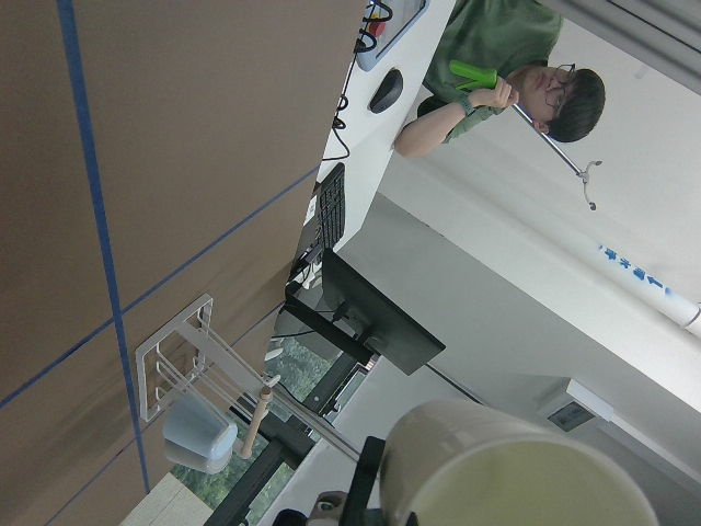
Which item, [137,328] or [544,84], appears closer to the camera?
[137,328]

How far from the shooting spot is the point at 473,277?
2.468 metres

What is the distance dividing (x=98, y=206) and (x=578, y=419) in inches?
103.89

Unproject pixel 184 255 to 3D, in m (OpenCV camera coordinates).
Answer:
(-0.203, -0.012, 0.623)

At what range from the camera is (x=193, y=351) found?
0.852 m

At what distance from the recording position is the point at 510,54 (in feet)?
4.788

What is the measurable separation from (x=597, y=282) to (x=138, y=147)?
2.478 m

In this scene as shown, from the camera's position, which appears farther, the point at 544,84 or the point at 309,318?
the point at 544,84

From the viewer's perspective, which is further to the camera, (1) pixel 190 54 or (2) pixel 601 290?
(2) pixel 601 290

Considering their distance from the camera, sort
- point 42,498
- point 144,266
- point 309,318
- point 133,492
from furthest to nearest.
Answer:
1. point 309,318
2. point 133,492
3. point 42,498
4. point 144,266

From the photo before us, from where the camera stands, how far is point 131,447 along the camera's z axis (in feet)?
2.915

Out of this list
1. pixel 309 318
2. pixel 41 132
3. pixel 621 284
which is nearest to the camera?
pixel 41 132

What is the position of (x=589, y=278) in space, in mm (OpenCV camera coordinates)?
(1163, 63, 2482)

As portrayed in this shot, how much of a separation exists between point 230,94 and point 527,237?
89.70 inches

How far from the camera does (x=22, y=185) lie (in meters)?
0.356

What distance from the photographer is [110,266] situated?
1.660 feet

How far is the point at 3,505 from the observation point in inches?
24.31

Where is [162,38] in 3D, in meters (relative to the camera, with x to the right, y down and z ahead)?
(-0.142, -0.171, 0.383)

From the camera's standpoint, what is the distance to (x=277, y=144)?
653 mm

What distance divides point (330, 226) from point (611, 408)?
1.865 meters

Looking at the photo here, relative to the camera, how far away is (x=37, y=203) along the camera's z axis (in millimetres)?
378

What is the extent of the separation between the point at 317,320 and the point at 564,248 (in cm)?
171.2

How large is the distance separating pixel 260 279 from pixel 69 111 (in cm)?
58.9
